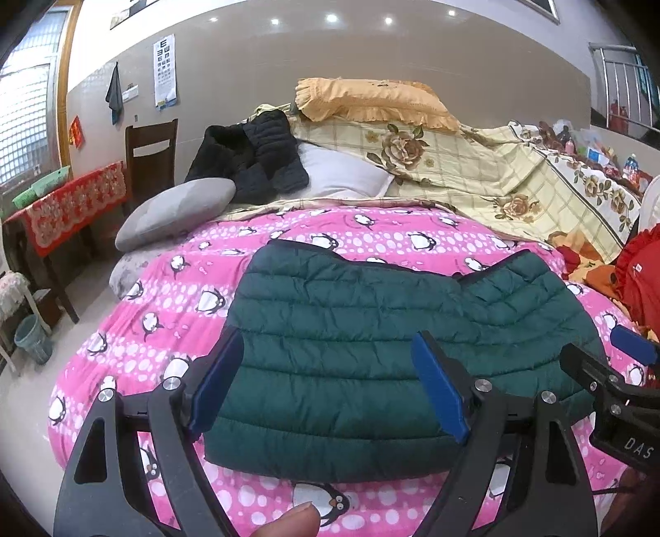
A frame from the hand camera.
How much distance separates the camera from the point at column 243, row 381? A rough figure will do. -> ~18cm
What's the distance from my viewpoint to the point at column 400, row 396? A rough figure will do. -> ~16cm
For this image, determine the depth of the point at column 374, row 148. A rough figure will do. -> ~95cm
